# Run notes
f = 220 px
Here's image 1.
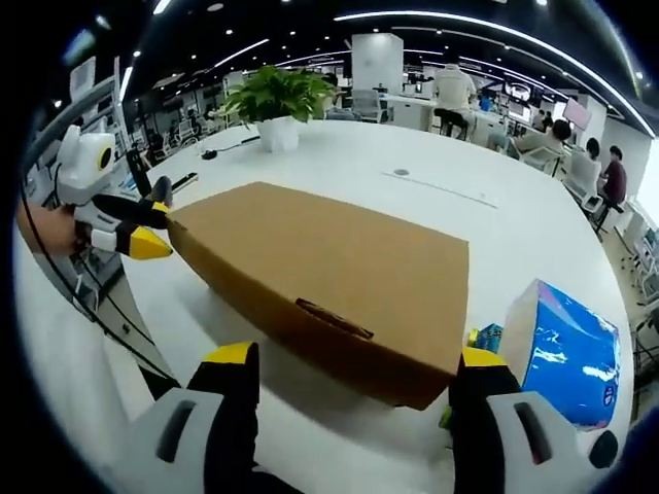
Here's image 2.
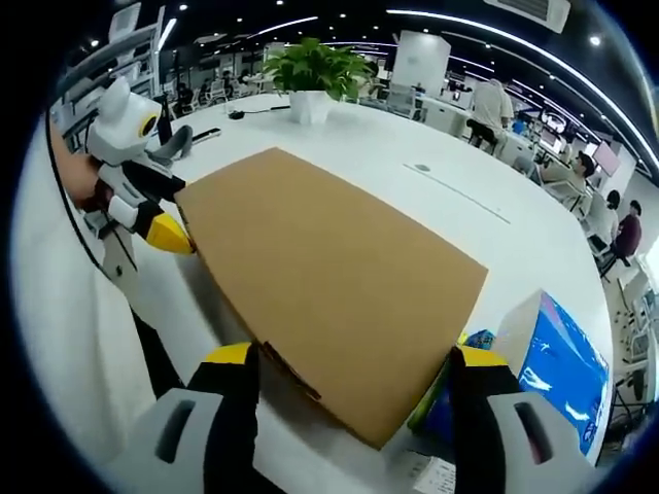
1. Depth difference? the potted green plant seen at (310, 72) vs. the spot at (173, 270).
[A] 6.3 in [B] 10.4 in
B
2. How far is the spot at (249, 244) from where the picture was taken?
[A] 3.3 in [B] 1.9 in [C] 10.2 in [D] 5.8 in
D
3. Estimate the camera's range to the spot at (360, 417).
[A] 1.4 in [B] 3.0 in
B
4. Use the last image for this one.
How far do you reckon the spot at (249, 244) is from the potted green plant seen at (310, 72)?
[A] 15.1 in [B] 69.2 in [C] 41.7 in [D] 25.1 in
D
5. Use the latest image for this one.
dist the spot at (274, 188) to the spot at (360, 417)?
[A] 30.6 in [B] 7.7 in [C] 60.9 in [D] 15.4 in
B
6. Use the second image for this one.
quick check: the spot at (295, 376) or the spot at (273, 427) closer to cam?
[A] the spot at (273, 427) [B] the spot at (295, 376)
B
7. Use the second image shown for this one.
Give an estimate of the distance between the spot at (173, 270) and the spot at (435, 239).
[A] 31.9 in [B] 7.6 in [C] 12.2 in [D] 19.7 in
C
